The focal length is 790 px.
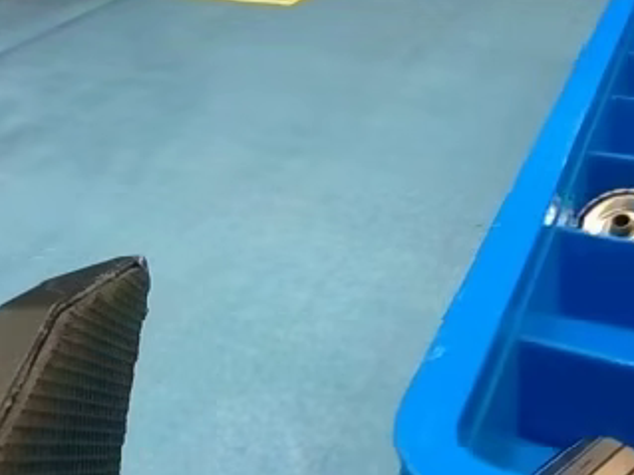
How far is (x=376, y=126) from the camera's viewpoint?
407mm

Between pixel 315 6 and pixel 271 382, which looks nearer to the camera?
pixel 271 382

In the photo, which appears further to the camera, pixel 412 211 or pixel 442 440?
pixel 412 211

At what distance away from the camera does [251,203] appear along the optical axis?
0.35 meters

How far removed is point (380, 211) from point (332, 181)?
3.5 centimetres

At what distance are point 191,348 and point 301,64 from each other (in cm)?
25.9

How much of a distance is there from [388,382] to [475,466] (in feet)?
0.35

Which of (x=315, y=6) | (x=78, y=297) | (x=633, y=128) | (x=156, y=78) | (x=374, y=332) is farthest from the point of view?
(x=315, y=6)

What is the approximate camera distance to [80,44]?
1.848ft

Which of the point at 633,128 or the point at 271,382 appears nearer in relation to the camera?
the point at 271,382

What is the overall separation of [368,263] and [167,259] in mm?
83

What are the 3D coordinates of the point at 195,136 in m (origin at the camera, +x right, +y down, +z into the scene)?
(-0.065, -0.055, 0.419)

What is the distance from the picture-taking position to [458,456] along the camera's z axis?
0.498 feet

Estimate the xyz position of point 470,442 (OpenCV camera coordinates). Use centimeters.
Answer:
(3.2, 4.3, 16.9)

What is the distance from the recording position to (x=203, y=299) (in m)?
0.30

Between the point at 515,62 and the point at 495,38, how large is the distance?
1.65 inches

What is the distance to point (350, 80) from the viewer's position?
0.46 m

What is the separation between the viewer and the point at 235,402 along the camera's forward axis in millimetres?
256

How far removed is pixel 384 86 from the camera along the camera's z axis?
0.45 meters

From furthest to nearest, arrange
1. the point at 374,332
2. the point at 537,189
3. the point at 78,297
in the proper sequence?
1. the point at 374,332
2. the point at 537,189
3. the point at 78,297

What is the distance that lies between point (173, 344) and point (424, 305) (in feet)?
0.30

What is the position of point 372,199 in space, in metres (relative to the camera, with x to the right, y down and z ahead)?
(0.025, -0.017, 0.348)

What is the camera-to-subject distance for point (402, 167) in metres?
0.37
